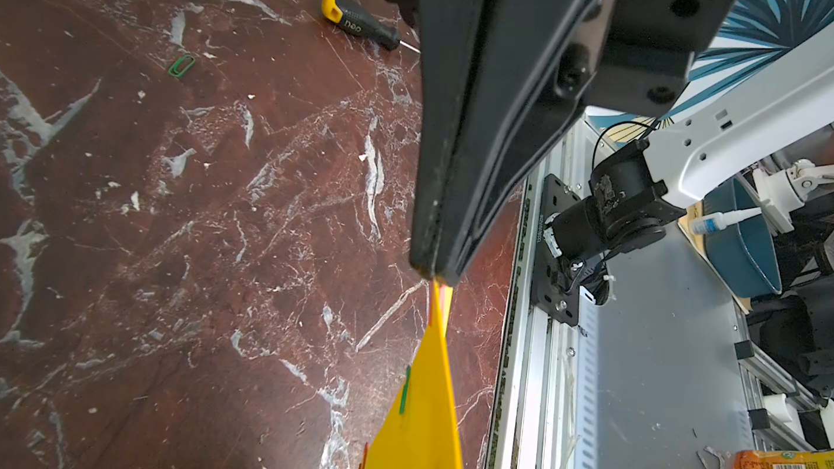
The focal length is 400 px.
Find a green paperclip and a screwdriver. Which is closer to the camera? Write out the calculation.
Green paperclip: at (183, 64), depth ≈ 29.9 cm
Screwdriver: at (343, 10), depth ≈ 39.5 cm
Compare the depths: 29.9 < 39.5
Closer: green paperclip
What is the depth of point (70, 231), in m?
0.225
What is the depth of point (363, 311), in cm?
31.6
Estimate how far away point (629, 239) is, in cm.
41.0
